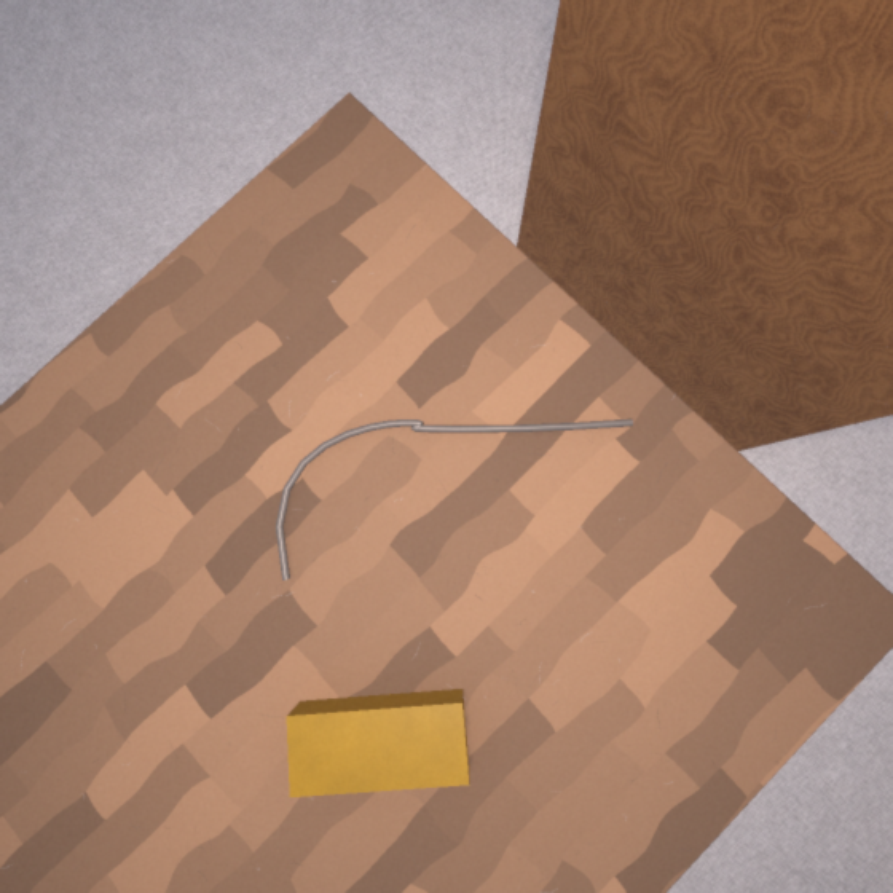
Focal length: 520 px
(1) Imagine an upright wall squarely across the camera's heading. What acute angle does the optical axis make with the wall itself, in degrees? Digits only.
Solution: 8
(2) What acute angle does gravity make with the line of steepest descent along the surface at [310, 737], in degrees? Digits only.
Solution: 90
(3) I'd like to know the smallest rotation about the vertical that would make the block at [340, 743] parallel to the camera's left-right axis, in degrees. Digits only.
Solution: 5
